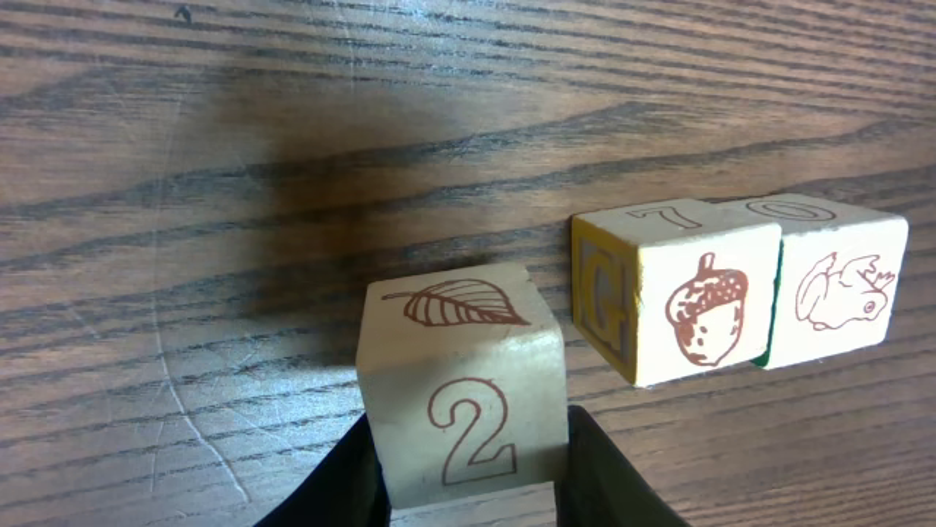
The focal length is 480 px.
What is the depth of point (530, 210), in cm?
10.9
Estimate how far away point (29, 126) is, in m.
0.08
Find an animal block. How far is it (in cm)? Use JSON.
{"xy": [843, 239], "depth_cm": 9.3}
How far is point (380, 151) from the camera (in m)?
0.10
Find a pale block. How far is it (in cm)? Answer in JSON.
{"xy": [462, 344], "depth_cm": 7.3}
